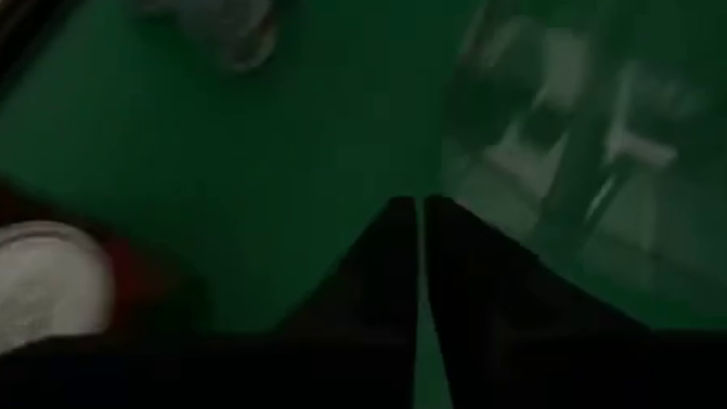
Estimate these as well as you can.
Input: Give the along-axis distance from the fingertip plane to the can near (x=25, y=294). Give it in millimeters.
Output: 49 millimeters
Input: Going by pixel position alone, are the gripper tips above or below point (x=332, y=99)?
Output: below
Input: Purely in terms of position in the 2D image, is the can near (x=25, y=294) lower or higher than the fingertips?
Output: lower
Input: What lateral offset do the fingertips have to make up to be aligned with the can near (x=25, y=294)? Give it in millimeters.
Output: left by 125 millimeters
